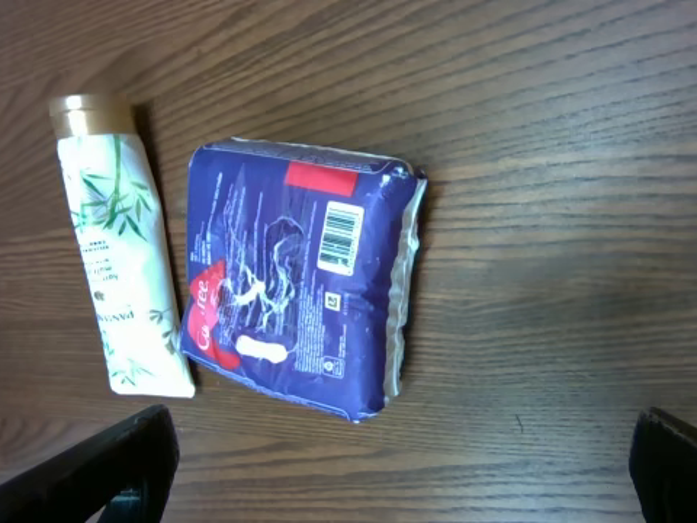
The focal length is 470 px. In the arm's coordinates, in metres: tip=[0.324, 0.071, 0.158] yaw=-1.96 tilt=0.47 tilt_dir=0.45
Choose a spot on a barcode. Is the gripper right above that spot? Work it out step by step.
Barcode: pixel (336, 236)
Spot straight below the gripper: (513, 288)
Error right in the image ≈ -0.077 m
Error up in the image ≈ 0.029 m
Image right, in the arm's axes = (cos(yaw), sin(yaw)) = (cos(-1.96), sin(-1.96)) = (-0.379, -0.925)
Image up, in the arm's axes = (-sin(yaw), cos(yaw)) = (0.925, -0.379)
Move = error right · image right + error up · image up = -0.077 · (-0.379, -0.925) + 0.029 · (0.925, -0.379) = (0.056, 0.060) m
Goal = tip + move = (0.324, 0.071) + (0.056, 0.060) = (0.380, 0.131) m
Distance to move = √(0.056² + 0.060²) = 0.082 m
Lined up (within 0.02 m)? 0.082 ≥ 0.02, so no
